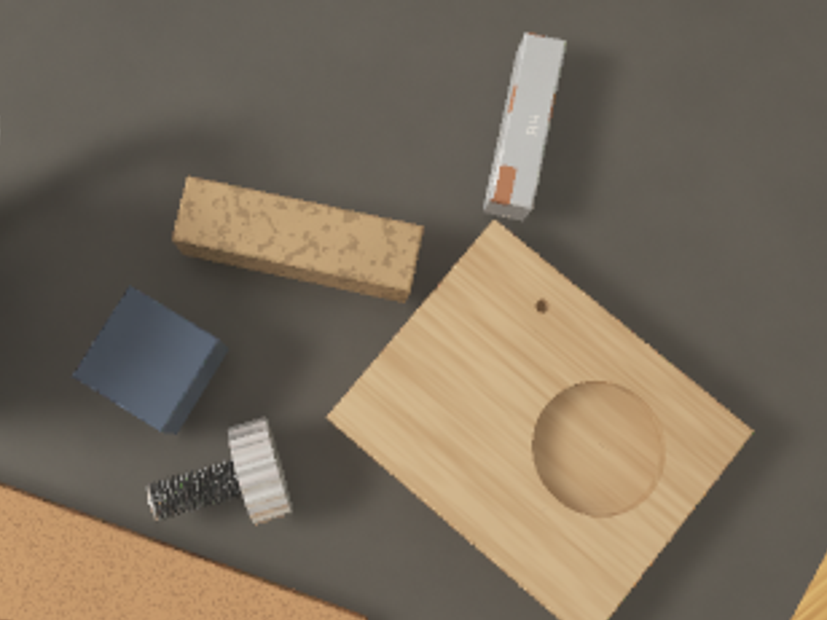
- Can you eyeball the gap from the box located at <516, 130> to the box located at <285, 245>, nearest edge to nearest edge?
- 0.9 in
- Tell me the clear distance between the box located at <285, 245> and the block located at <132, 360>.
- 0.7 in
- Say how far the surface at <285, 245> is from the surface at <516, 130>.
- 3.1 in
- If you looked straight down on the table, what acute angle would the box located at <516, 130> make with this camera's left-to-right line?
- 78°
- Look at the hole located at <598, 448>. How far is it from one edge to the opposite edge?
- 1.5 in
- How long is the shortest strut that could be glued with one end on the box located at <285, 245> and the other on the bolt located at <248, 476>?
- 1.7 in
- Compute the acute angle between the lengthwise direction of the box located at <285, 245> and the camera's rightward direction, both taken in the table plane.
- 12°
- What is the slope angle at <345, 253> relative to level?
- 0°
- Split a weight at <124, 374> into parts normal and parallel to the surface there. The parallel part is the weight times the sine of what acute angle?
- 0°
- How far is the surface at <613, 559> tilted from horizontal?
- 0°
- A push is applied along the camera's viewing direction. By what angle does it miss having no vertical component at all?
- 82°
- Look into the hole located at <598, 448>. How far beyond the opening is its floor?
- 0.3 in
